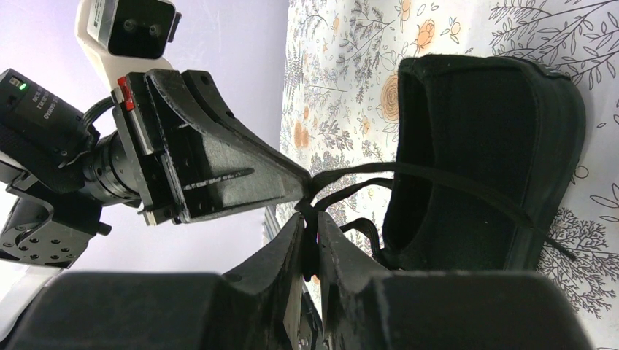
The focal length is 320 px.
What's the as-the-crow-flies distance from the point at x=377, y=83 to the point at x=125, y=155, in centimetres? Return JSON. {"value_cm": 21.6}
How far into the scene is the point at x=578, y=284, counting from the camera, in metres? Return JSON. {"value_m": 0.141}
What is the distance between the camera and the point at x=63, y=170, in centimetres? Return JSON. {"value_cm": 22.7}
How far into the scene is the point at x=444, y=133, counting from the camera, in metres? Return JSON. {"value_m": 0.130}
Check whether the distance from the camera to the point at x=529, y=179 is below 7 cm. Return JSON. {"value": false}
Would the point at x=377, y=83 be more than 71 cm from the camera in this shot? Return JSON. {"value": false}
